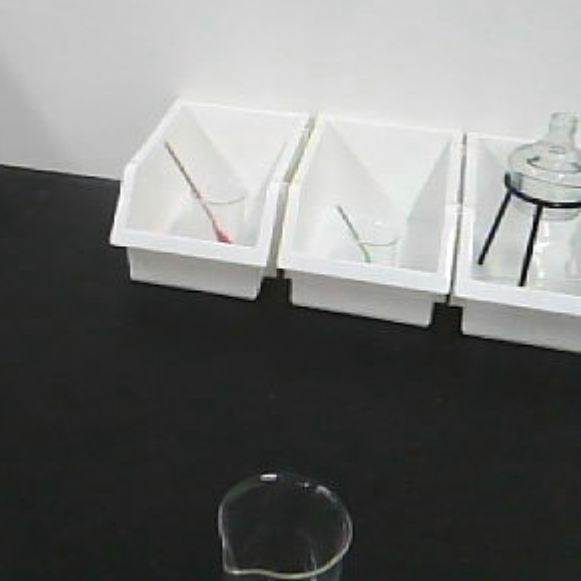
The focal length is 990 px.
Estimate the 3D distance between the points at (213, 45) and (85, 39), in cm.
15.7
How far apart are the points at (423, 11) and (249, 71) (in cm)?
20.5
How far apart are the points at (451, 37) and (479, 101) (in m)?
0.08
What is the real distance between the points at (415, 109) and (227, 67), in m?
0.21
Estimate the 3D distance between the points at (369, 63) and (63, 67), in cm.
36.7
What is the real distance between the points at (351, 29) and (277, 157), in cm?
17.2
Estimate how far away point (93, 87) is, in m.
1.19
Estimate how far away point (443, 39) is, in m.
1.03
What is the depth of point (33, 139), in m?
1.24
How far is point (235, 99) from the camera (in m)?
1.13
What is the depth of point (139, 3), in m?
1.13
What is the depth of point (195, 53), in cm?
113.0
